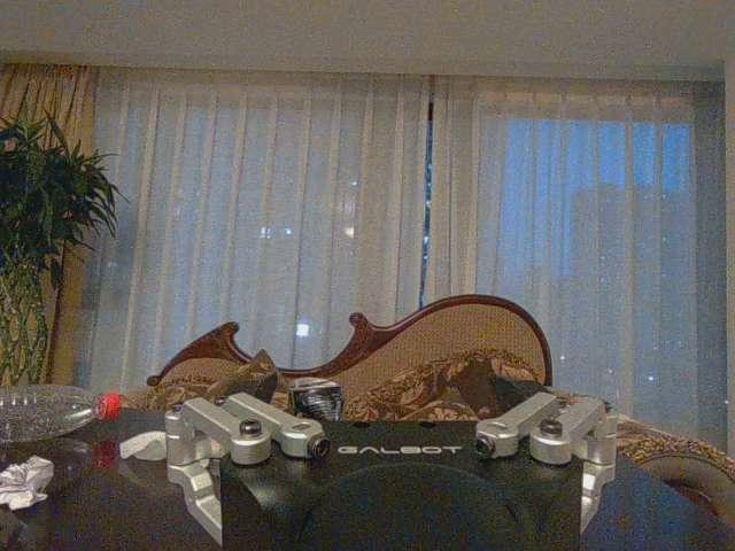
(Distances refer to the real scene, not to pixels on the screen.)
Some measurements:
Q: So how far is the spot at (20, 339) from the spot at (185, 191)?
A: They're about 118 centimeters apart.
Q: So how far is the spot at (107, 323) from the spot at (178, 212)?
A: They're about 79 centimeters apart.
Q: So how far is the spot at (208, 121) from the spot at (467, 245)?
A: They're about 175 centimeters apart.
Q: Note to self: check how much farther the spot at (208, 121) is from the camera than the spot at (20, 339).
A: 73 centimeters farther.
